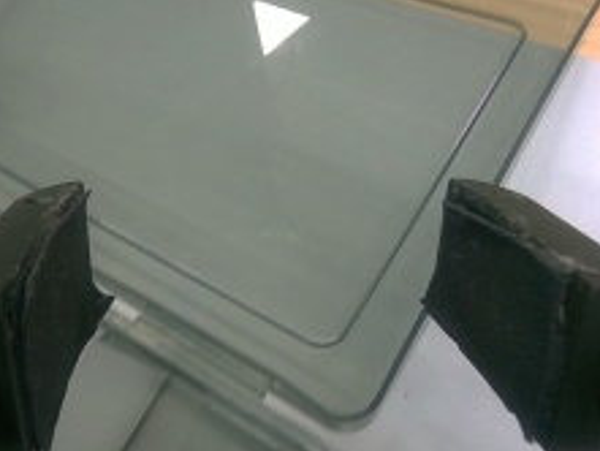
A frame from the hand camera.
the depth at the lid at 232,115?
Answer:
It's 17.9 cm away.
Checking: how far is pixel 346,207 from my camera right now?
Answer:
Estimated at 16.1 cm.
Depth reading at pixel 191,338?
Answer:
15.1 cm or so.
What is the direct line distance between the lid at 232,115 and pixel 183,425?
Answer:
Around 9.1 cm, point to point.
